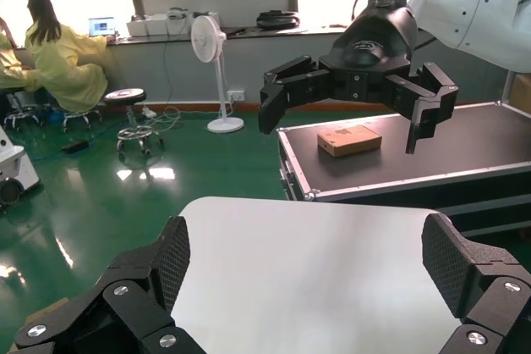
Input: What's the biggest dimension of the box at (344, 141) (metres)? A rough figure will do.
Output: About 0.3 m.
